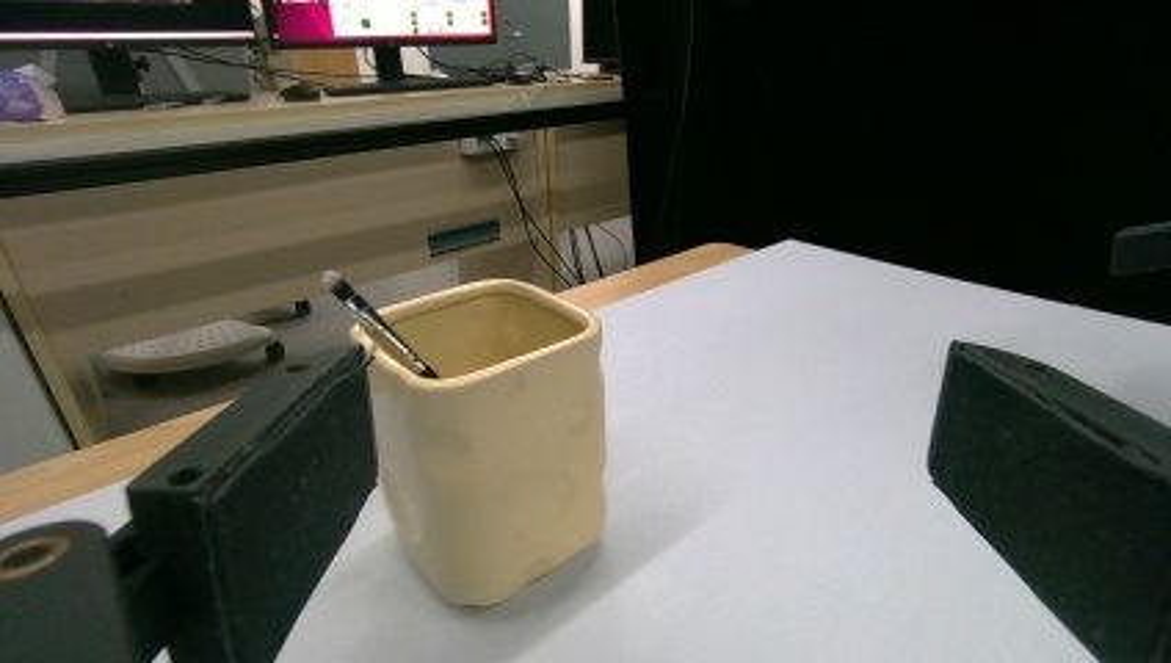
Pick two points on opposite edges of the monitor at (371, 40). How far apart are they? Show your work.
Actual span ≈ 59.9 cm
Edge pixels: (269, 40), (495, 40)
Apparent span = 495 - 269 = 226 px
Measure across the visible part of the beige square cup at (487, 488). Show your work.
Actual span ≈ 13.7 cm
Edge pixels: (487, 280), (487, 603)
Apparent span = 603 - 280 = 323 px
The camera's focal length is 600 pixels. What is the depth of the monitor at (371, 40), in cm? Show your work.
Distance = focal length × actual span / apparent span = 600 × 59.9 / 226 = 159.0 cm
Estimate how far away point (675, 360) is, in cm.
43.4
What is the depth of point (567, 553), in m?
0.259
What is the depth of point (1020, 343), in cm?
43.5
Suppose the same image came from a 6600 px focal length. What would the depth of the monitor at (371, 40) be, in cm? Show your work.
Distance = focal length × actual span / apparent span = 6600 × 59.9 / 226 = 1749.3 cm
